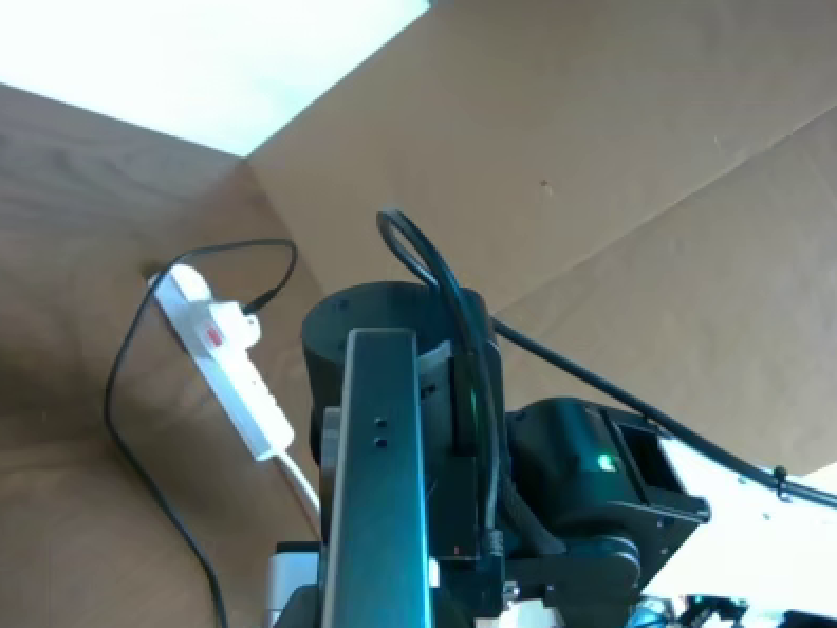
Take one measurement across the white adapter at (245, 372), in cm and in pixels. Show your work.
Physical span ≈ 20.4 cm
Endpoints: (179, 265), (289, 443)
Apparent span = √((289 − 179)² + (443 − 265)²) = 209 px
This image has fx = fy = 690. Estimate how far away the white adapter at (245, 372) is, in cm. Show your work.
Distance from the camera = focal length × physical span ÷ apparent span = 690 × 20.4 ÷ 209 = 67.3 cm
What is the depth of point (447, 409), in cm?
22.7
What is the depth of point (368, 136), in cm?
99.0
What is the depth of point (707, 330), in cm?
90.8
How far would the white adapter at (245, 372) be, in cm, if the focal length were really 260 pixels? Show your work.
Distance from the camera = focal length × physical span ÷ apparent span = 260 × 20.4 ÷ 209 = 25.4 cm
